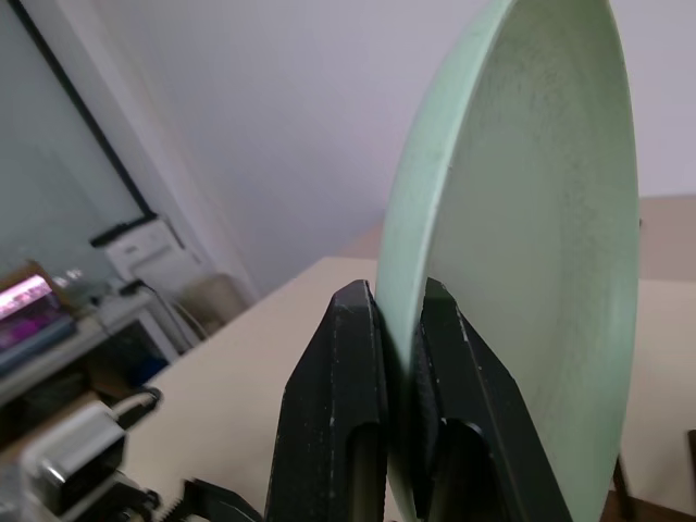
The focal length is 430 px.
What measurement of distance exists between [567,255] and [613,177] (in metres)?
0.040

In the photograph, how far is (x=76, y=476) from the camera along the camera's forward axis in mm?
228

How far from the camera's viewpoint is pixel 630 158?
18.0 centimetres

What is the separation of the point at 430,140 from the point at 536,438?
0.158 ft

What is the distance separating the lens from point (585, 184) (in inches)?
6.94

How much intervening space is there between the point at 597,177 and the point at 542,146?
0.049m

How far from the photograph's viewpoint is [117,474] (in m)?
0.255

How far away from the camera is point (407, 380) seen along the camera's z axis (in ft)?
0.222

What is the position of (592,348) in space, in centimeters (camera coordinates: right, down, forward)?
(10.8, 3.9, 18.4)

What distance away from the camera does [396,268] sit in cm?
7.2

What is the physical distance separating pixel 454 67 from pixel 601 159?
133mm

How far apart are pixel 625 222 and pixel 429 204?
165 mm

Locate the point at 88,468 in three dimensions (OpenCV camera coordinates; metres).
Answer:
(-0.140, 0.115, 0.233)

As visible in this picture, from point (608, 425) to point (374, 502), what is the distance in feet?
0.530

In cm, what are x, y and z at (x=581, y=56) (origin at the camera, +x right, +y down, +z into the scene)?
(7.9, -6.8, 14.1)

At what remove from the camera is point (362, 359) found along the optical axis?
6.3 cm

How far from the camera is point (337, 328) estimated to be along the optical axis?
68mm

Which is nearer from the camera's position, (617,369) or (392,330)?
(392,330)

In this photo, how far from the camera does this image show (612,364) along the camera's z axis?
18.4 cm

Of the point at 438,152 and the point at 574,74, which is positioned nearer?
the point at 438,152

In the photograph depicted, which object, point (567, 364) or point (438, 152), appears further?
point (567, 364)
